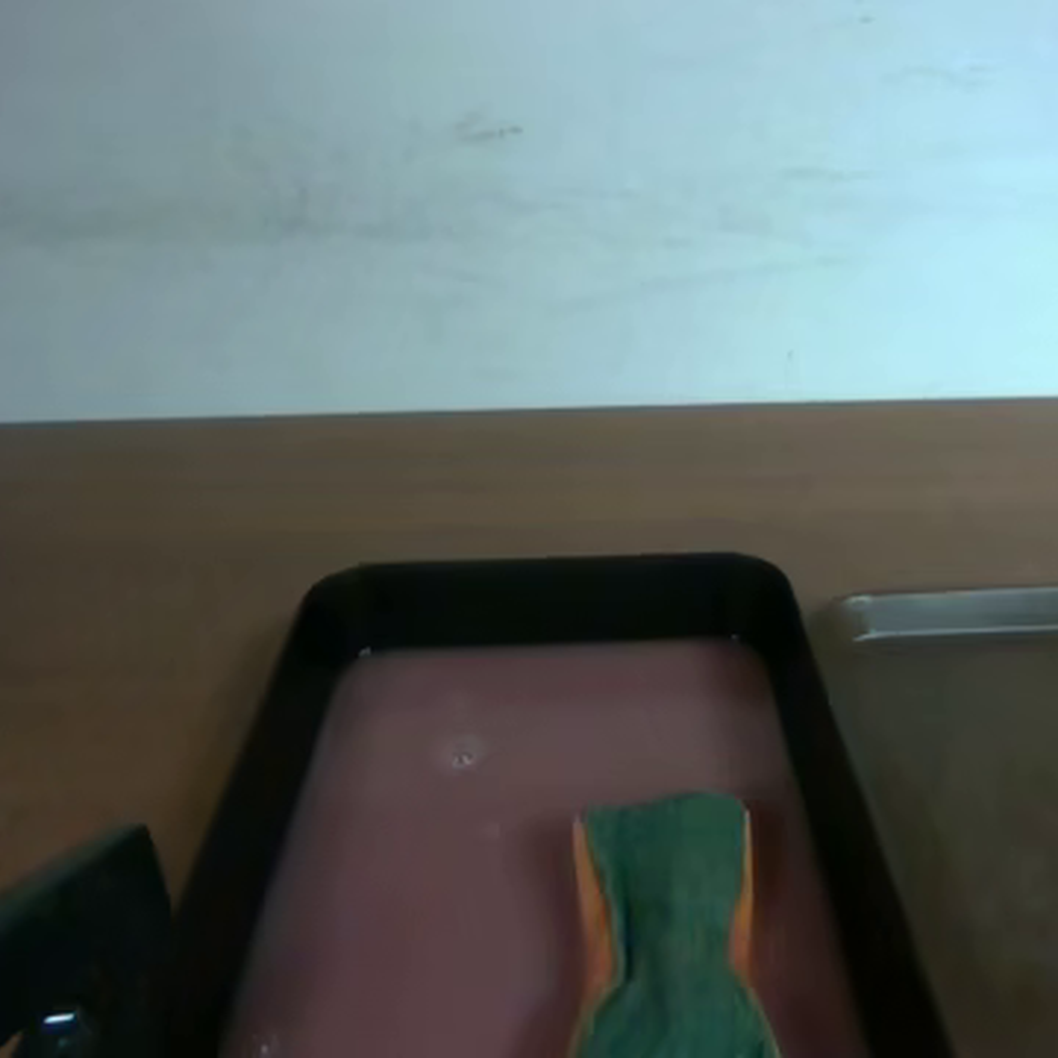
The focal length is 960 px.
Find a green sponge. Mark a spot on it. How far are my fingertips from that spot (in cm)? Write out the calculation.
Where the fingertips would meet: at (636, 868), depth ≈ 9.5 cm
Green sponge: at (662, 853), depth ≈ 26.8 cm
Ahead = object depth - fingertip depth = 26.8 - 9.5 = 17.3 cm
Right of the fingertips ≈ 0.6 cm
Down from the fingertips ≈ 5.7 cm
Distance = √(ahead² + right² + down²) = √(17.3² + 0.6² + 5.7²) = 18.2 cm
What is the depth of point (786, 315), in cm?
60.3
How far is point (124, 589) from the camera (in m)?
0.44
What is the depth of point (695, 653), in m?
0.39
